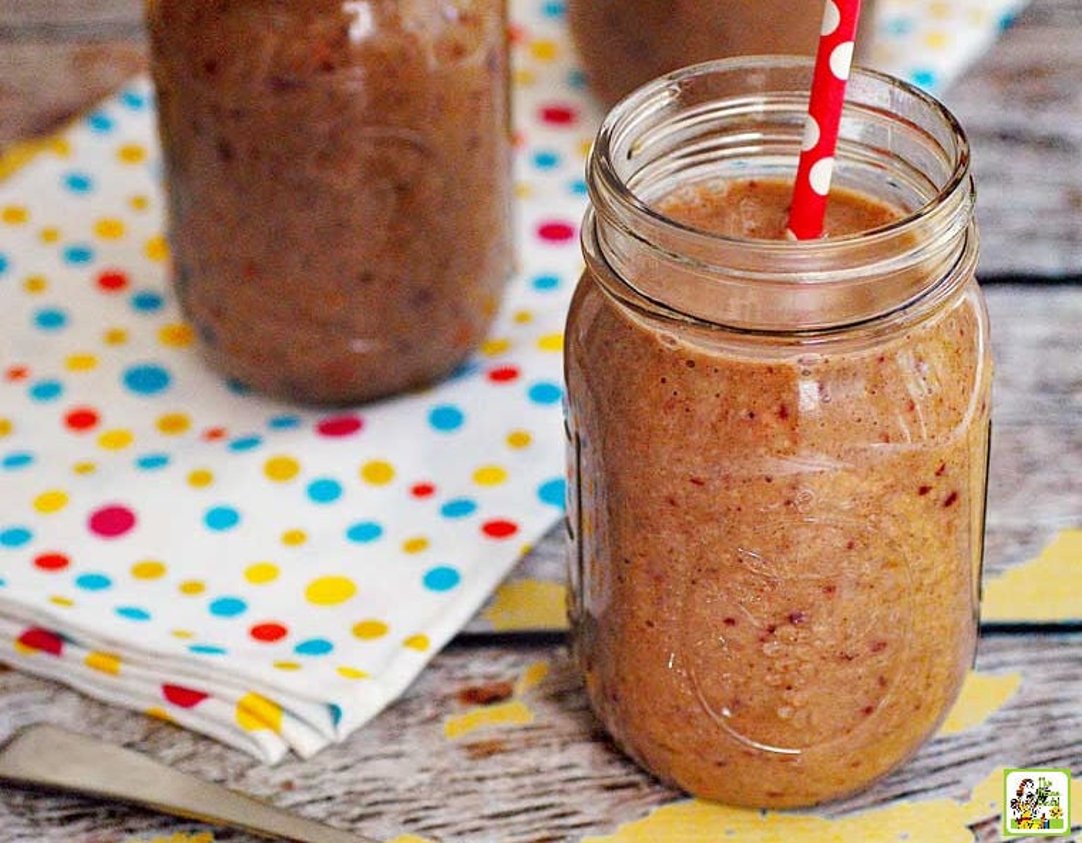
Measured in 3D, the distance from pixel (424, 120) to the mason jar at (776, 433) is 6 inches.
Ranking pixel (424, 120) and the mason jar at (776, 433) by depth, the farther comes out as pixel (424, 120).
Measured point to point, pixel (202, 171) and pixel (906, 118) are 7 inches apart.
Relative to the camera, pixel (202, 171) is deeper than pixel (906, 118) by 4 inches.
The camera is separated from pixel (750, 493) by 18 inches.
